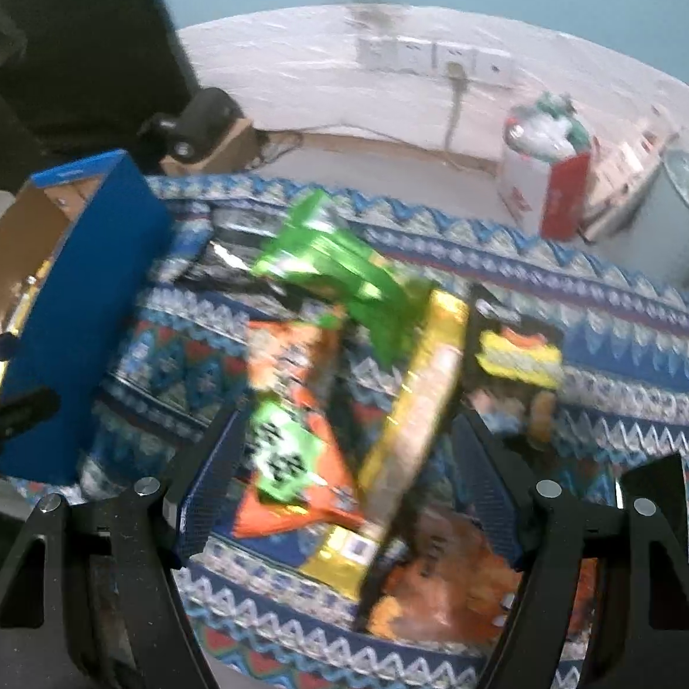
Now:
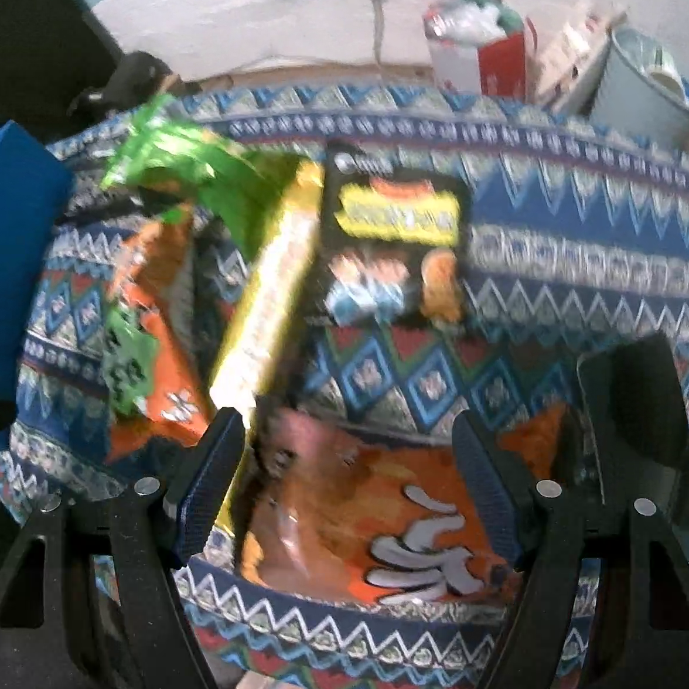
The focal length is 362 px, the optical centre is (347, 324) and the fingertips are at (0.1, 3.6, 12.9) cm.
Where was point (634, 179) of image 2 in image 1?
[676, 332]
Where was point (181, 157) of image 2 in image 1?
[350, 272]
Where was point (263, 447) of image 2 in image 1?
[415, 532]
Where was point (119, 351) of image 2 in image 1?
[280, 443]
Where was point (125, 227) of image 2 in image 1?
[250, 304]
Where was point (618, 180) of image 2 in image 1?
[665, 333]
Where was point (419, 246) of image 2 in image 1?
[532, 387]
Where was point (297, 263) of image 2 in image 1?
[442, 389]
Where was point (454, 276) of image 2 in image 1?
[552, 412]
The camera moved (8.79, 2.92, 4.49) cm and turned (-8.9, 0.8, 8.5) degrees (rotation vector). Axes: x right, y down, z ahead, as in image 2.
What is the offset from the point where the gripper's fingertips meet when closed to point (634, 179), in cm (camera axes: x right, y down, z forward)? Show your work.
Same point in image 1: (676, 332)
Lens distortion: too large to triangulate
Depth ~ 17.7 cm
Right of the camera ~ 19.9 cm
Down from the camera ~ -10.1 cm
From the fingertips = (right, down, depth) - fingertips = (19.9, -10.1, 17.7) - (0.1, 3.6, 12.9) = (19.8, -13.7, 4.8) cm
Between the fingers? no
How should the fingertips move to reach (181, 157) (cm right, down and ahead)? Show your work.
Same point in image 1: (350, 272)
Lens distortion: too large to triangulate
Depth ~ 17.7 cm
Right of the camera ~ -9.6 cm
Down from the camera ~ -9.6 cm
From the fingertips = (right, down, depth) - fingertips = (-9.6, -9.6, 17.7) - (0.1, 3.6, 12.9) = (-9.7, -13.2, 4.8) cm
Between the fingers? no
